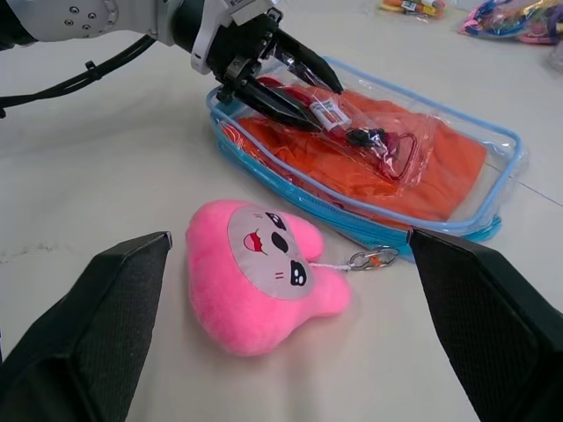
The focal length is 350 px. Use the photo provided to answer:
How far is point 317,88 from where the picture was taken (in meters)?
0.32

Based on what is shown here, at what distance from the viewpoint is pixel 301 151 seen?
288mm

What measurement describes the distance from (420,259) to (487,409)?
1.57 inches

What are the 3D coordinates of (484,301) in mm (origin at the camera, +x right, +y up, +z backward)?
(41, -18, -68)

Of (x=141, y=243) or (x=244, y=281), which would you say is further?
(x=244, y=281)

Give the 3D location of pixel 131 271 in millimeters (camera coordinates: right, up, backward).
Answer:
(-31, -13, -75)

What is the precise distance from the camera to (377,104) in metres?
0.33

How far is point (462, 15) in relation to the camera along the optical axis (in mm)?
623

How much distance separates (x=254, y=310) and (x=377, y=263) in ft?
0.34

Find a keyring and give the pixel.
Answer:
[371,259]

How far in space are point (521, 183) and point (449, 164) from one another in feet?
0.21

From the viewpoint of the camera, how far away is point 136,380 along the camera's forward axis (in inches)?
3.02

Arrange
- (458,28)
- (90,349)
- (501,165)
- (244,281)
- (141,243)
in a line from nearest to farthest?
1. (90,349)
2. (141,243)
3. (244,281)
4. (501,165)
5. (458,28)

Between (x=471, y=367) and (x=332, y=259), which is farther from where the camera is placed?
(x=332, y=259)

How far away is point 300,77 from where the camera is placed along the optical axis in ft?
1.02

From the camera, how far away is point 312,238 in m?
0.23

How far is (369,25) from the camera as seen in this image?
0.58 metres

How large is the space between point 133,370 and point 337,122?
0.26 metres
